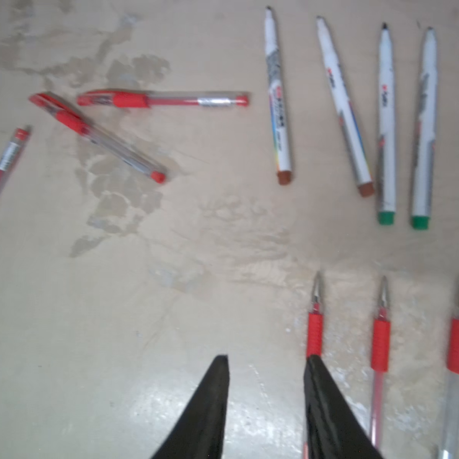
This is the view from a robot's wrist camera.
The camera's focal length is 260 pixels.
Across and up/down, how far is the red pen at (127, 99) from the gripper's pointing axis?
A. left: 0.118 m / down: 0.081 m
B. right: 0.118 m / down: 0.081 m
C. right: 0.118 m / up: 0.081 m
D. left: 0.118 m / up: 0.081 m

D

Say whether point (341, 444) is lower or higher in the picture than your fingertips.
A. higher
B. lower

B

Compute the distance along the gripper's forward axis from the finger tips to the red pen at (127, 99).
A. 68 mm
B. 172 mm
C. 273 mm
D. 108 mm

B

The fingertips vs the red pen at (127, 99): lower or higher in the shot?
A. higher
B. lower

B

